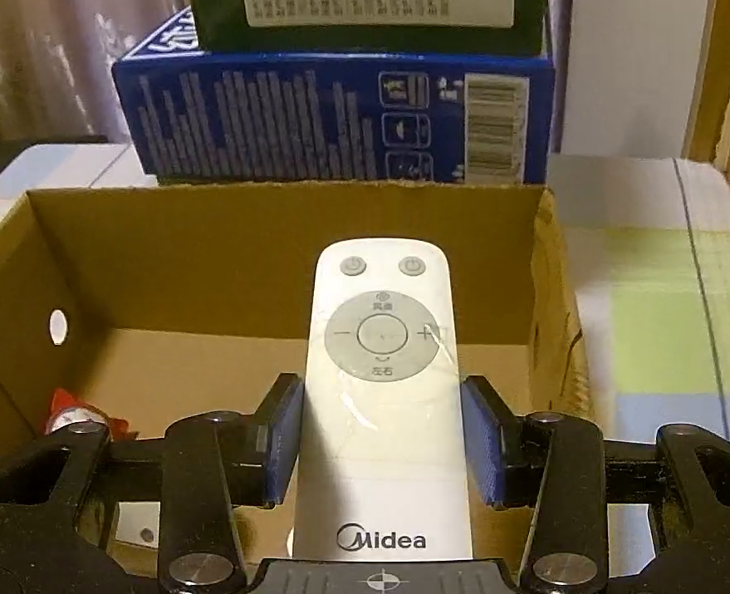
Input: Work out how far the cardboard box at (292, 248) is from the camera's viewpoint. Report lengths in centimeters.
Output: Approximately 37.1 centimeters.
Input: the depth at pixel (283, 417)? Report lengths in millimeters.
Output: 115 millimeters or so.
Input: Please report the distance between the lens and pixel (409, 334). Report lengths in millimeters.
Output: The depth is 152 millimeters.
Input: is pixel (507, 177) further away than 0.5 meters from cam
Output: no
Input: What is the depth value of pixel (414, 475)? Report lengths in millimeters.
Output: Around 126 millimeters.
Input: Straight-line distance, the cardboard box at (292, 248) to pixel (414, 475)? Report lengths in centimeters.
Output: The distance is about 25.9 centimeters.
